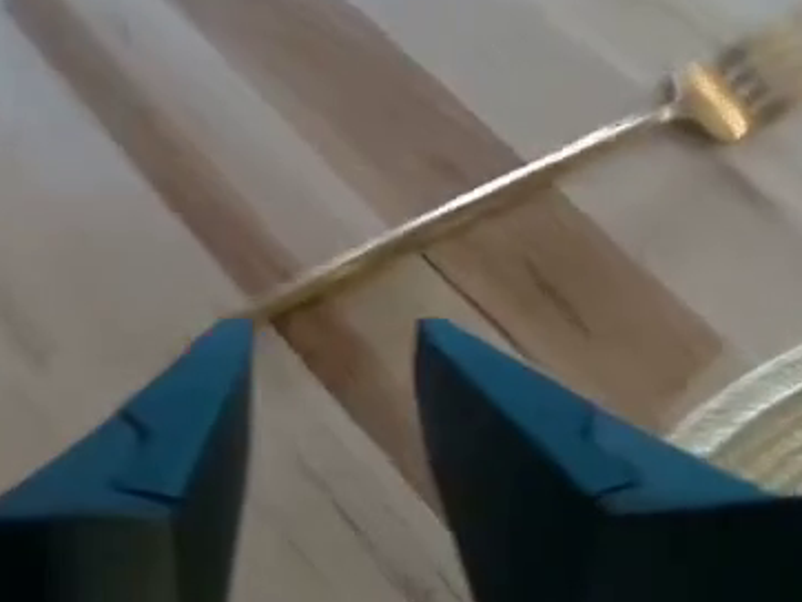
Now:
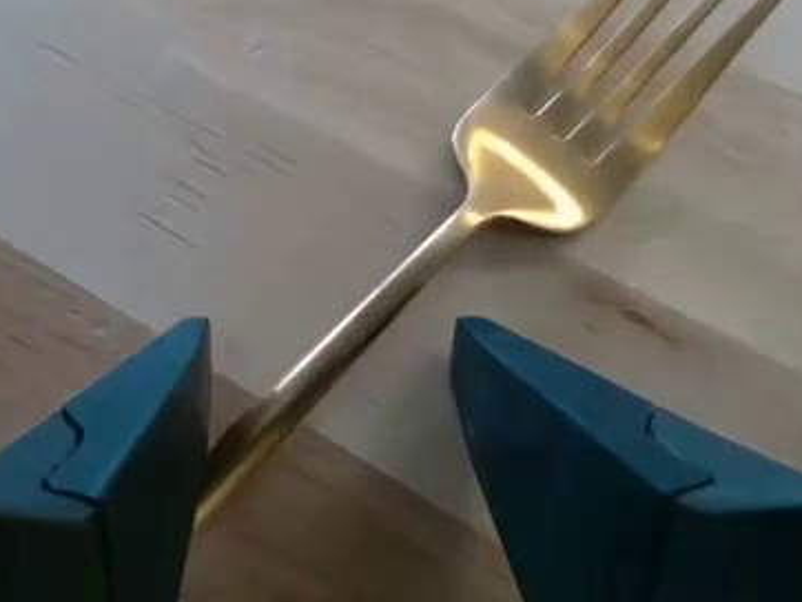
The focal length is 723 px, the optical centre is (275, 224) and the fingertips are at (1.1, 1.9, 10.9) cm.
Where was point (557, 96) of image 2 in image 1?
[738, 72]
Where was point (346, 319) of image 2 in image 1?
[572, 148]
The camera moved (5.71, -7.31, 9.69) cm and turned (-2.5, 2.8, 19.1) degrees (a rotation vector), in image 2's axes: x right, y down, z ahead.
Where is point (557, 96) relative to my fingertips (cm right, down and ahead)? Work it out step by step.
Same point in image 1: (738, 72)
Lens distortion: small
With the camera's turn undone = (738, 72) rotated by (2.5, -2.8, -19.1) degrees = (618, -92)
Shift in y = -92 − 96 = -188 px
Pixels from centre = -92 − 224 = -316 px
Depth = (focal length × move down − pixels from centre × move ahead) / shift = (723 × (-7.31) − (-316) × 9.69) / (-188) = (-5285.13 − (-3062.04)) / (-188) = -2223.09 / (-188) = 11.8 cm
Right of the camera = (x − centre x) × depth / focal length = (557 − 275) × 11.8 / 723 = 4.6 cm
Down from the camera = (y − centre y) × depth / focal length = (96 − 224) × 11.8 / 723 = -2.1 cm
Offset = (right, down, depth) − fingertips = (4.6, -2.1, 11.8) − (1.1, 1.9, 10.9) = (3.5, -4.0, 0.9) cm
Would closing now pinch that exact spot? no
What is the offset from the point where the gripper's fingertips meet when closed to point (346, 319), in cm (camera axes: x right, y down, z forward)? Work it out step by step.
Same point in image 1: (572, 148)
Lens distortion: small
With the camera's turn undone = (572, 148) rotated by (2.5, -2.8, -19.1) degrees = (489, 31)
Shift in y = 31 − 319 = -288 px
Pixels from centre = 31 − 224 = -193 px
Depth = (focal length × move down − pixels from centre × move ahead) / shift = (723 × (-7.31) − (-193) × 9.69) / (-288) = (-5285.13 − (-1870.17)) / (-288) = -3414.96 / (-288) = 11.9 cm
Right of the camera = (x − centre x) × depth / focal length = (346 − 275) × 11.9 / 723 = 1.2 cm
Down from the camera = (y − centre y) × depth / focal length = (319 − 224) × 11.9 / 723 = 1.6 cm
Offset = (right, down, depth) − fingertips = (1.2, 1.6, 11.9) − (1.1, 1.9, 10.9) = (0.1, -0.3, 1.0) cm
Would closing now pinch that exact spot? maybe
